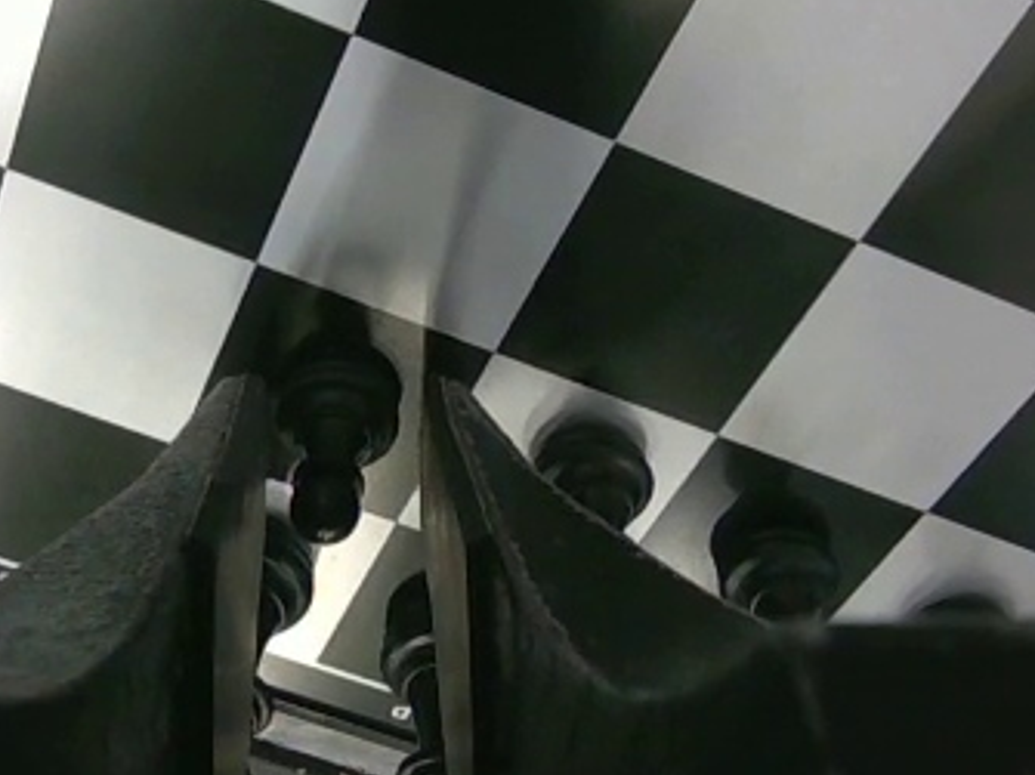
1. Would swinging the camera right bring the black pawn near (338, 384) closer to the middle of the image?
A. no
B. yes
A
2. Would the black pawn be on the left or right hand side of a person facing the camera head-on?
A. left
B. right
B
